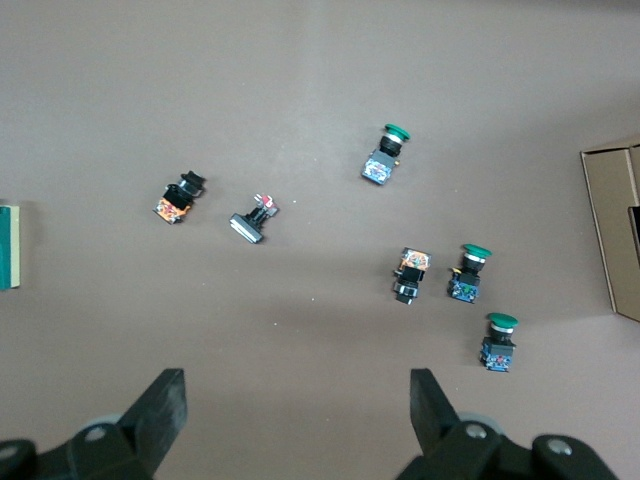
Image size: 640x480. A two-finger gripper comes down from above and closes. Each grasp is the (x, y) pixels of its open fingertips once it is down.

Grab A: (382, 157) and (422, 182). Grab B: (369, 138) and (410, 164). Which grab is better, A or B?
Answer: B

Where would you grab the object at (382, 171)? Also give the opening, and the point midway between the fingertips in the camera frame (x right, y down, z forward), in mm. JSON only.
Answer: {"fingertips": [[367, 146], [405, 167]], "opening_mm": 60, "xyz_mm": [88, -117, 536]}

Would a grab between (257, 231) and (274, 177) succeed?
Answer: No

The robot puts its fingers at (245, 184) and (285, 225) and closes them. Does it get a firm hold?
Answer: Yes

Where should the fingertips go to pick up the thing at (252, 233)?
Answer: [[236, 200], [274, 241]]

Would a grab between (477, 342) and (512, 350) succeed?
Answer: Yes

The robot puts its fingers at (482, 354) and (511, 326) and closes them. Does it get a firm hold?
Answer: No

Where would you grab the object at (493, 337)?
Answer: [[468, 336], [524, 343]]

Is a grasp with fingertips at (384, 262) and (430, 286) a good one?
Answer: Yes

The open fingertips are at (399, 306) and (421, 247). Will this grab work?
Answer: Yes

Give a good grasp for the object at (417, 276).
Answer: [[388, 269], [425, 282]]

